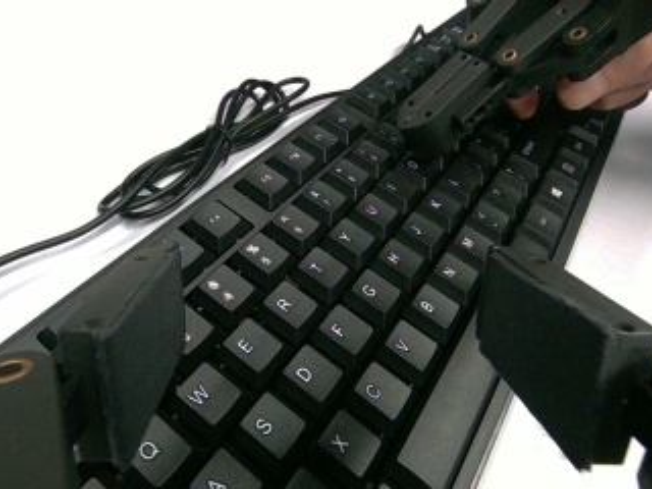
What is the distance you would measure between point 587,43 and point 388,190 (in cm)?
8.8

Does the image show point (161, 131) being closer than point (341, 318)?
No

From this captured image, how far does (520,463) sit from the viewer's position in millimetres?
145

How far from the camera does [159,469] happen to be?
0.106 meters

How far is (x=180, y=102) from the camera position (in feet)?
0.761

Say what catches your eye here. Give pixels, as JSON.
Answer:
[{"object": "coiled cable", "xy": [208, 153]}]

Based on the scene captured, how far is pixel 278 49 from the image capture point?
284mm

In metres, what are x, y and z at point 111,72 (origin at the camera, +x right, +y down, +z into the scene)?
(-0.121, -0.097, 0.239)

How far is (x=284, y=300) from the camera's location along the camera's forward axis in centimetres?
14.4

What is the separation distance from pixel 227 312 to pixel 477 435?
84mm

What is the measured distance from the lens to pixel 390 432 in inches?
5.06

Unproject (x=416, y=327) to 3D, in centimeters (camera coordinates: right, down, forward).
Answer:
(3.0, 2.8, 15.2)

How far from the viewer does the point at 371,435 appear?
12.4cm

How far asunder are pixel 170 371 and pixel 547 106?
25.7 cm

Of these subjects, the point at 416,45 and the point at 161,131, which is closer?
the point at 161,131

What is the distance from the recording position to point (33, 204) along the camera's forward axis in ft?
0.564

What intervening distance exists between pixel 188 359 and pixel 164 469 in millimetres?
30

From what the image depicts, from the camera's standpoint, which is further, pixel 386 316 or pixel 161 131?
pixel 161 131
